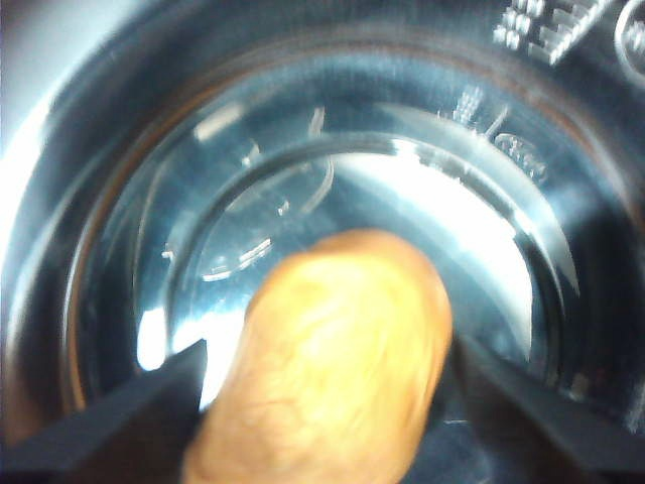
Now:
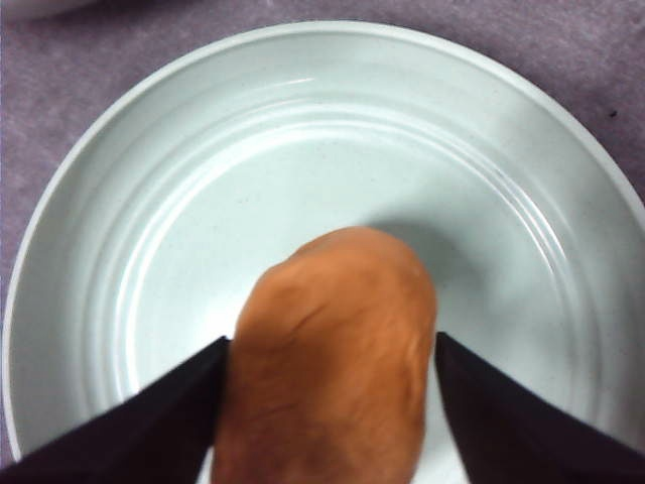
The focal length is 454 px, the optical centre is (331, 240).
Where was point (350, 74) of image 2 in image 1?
out of view
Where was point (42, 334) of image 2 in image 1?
out of view
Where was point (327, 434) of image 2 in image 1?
moved
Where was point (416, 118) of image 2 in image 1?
out of view
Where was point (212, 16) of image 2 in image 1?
out of view
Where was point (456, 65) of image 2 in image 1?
out of view
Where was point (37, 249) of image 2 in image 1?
out of view
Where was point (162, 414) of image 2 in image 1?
on the gripper
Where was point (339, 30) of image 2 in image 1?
out of view
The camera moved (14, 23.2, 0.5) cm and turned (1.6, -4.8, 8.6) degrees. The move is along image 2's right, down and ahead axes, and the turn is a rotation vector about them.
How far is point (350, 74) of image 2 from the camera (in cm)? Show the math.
Same point in image 1: out of view, so can't triangulate
Depth by eye ≈ 14.0 cm
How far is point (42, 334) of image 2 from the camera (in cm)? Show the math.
Same point in image 1: out of view, so can't triangulate
Depth by eye ≈ 15.5 cm
